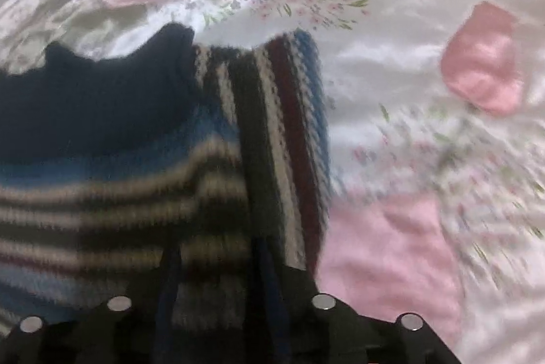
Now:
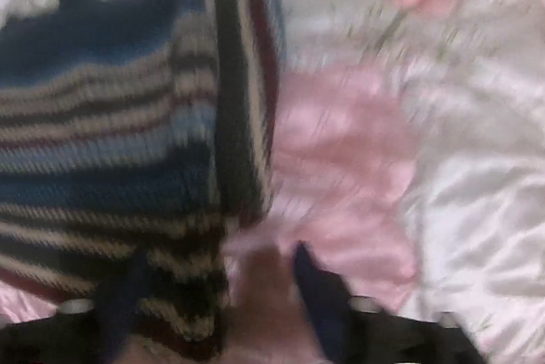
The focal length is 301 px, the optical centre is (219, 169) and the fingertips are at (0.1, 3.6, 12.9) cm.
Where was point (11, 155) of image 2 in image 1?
[10, 266]
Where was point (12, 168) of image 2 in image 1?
[13, 281]
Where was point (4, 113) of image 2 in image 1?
out of view
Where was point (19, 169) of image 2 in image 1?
[22, 285]
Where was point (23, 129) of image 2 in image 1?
[20, 241]
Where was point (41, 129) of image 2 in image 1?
[39, 244]
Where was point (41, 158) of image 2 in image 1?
[41, 280]
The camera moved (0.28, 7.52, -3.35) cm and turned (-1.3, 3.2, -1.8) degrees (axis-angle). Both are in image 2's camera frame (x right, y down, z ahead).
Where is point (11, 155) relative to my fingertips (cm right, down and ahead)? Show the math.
In image 1: (10, 266)
Lens distortion: too large to triangulate
Depth ≈ 20.8 cm
Right of the camera ≈ -17.5 cm
Down from the camera ≈ -1.2 cm
Offset = (right, down, depth) − fingertips = (-17.5, -1.2, 20.8) − (0.1, 3.6, 12.9) = (-17.6, -4.8, 7.9) cm
Between the fingers? no
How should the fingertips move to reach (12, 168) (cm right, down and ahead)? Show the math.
In image 1: (13, 281)
Lens distortion: too large to triangulate
Depth ≈ 20.5 cm
Right of the camera ≈ -17.0 cm
Down from the camera ≈ 0.0 cm
Offset = (right, down, depth) − fingertips = (-17.0, 0.0, 20.5) − (0.1, 3.6, 12.9) = (-17.1, -3.6, 7.6) cm
Between the fingers? no
